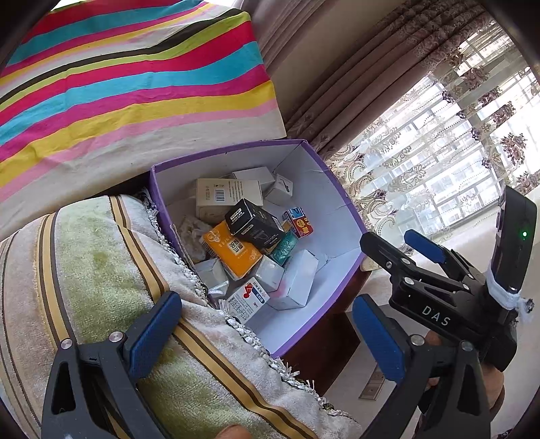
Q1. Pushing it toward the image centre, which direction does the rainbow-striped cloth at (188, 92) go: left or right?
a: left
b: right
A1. b: right

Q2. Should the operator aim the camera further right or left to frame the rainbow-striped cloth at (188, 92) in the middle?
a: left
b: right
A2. a: left

